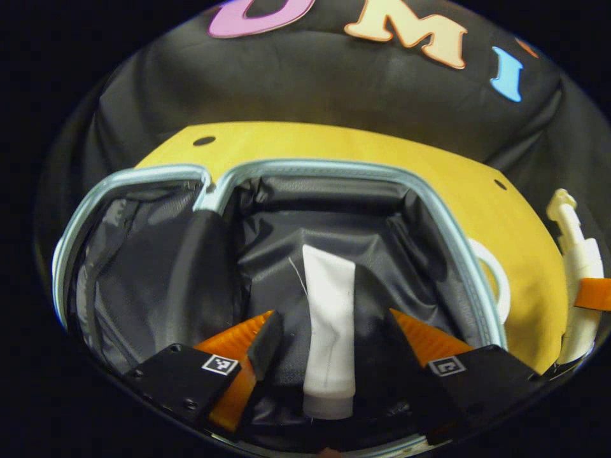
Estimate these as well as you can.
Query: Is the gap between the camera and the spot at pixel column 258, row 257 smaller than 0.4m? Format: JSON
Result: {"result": true}
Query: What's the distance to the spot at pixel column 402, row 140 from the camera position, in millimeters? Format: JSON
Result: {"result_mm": 478}
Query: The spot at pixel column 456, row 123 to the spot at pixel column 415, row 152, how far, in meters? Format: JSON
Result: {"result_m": 0.207}
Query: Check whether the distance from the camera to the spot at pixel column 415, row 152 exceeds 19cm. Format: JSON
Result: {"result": true}
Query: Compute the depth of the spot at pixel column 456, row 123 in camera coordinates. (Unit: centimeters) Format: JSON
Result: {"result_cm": 39.5}
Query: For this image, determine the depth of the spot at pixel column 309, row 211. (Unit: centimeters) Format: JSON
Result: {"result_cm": 22.6}
